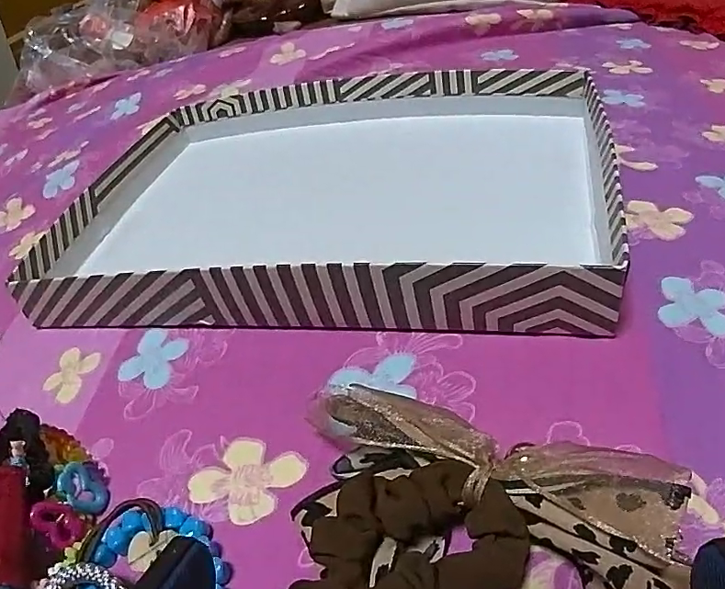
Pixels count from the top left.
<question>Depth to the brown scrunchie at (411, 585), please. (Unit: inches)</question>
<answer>5.5</answer>
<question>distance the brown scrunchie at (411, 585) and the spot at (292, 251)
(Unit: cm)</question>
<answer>20.0</answer>
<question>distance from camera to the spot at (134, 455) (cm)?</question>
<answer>22.0</answer>
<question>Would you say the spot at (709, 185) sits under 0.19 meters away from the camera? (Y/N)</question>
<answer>N</answer>
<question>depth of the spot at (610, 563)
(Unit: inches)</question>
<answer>4.9</answer>
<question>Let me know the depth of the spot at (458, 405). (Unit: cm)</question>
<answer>20.6</answer>
